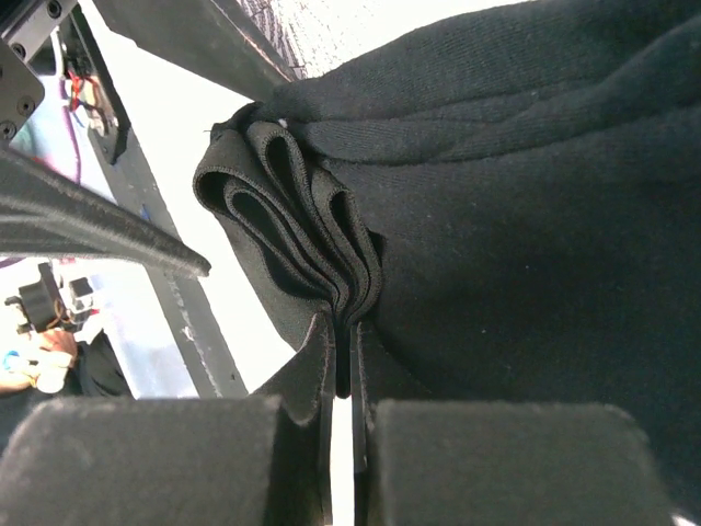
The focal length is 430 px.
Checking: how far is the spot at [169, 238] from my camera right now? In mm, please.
115
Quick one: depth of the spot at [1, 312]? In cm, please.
88.6
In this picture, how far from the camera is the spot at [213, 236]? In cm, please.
23.9
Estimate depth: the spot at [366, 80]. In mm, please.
111
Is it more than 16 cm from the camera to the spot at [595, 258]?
no
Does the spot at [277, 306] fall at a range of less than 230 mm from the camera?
yes
